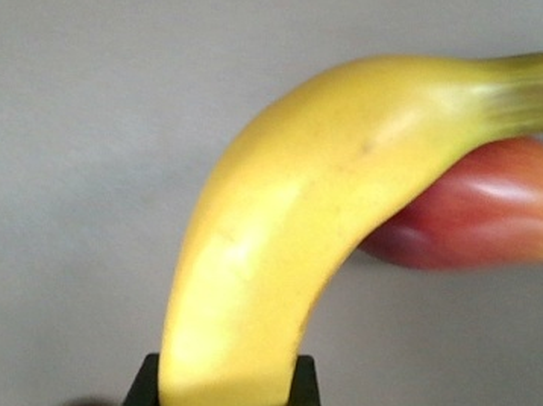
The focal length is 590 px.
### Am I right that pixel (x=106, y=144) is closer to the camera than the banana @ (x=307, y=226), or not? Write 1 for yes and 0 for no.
0

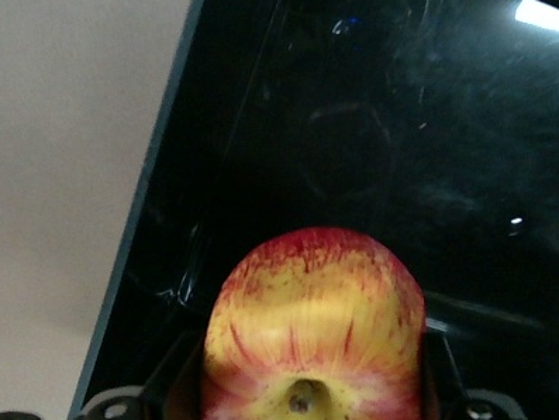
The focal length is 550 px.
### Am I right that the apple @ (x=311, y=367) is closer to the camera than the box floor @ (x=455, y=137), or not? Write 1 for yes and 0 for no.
1

